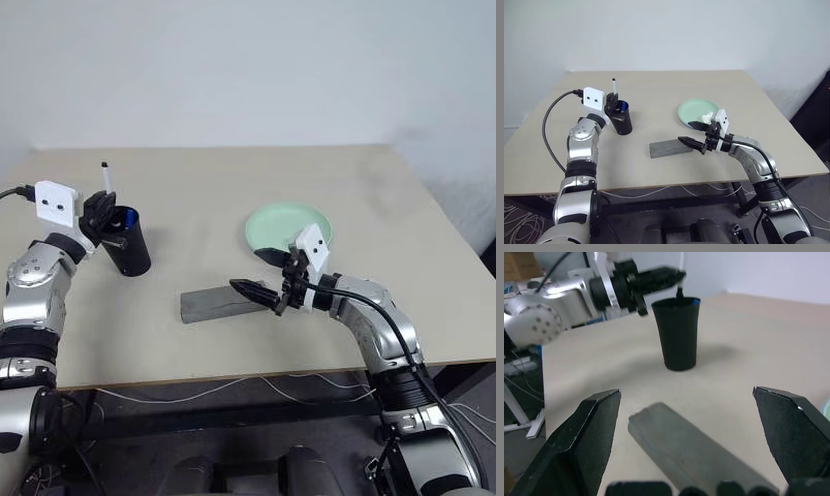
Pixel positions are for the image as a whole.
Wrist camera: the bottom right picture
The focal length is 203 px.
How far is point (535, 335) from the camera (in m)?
0.25
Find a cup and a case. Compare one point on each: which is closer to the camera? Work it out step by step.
Cup: pixel (678, 334), depth ≈ 29.9 cm
Case: pixel (692, 452), depth ≈ 17.7 cm
Depths: 17.7 < 29.9
Answer: case
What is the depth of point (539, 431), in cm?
110.9
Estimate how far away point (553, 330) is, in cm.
26.1
